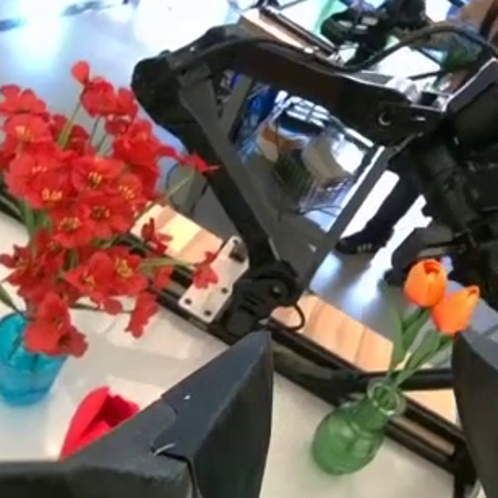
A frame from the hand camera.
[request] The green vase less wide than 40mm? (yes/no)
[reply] no
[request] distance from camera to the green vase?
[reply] 592mm
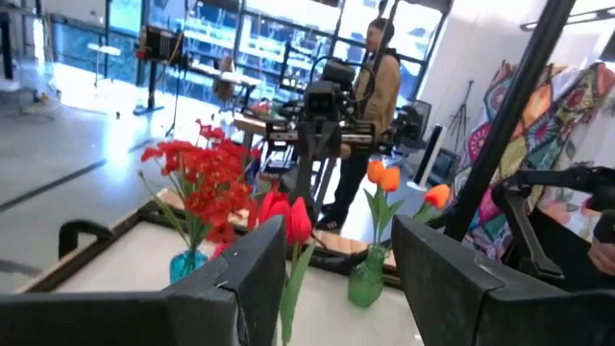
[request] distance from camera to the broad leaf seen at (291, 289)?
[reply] 316mm
